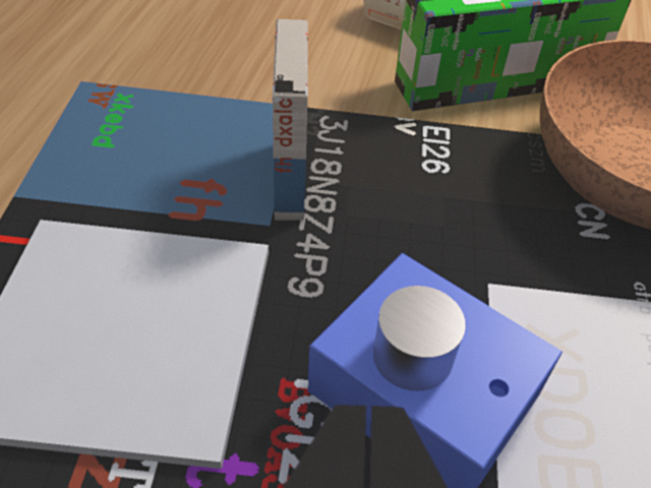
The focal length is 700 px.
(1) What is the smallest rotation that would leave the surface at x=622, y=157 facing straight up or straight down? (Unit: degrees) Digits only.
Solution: 0
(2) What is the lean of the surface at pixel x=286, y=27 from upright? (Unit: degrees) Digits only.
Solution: 90
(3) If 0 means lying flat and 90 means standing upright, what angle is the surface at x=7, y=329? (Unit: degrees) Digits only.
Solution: 0
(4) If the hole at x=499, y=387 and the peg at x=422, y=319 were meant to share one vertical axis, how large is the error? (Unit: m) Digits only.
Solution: 0.028
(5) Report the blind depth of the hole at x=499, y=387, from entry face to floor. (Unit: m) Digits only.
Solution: 0.004
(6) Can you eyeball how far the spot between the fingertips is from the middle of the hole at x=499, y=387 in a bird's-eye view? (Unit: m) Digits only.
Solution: 0.076
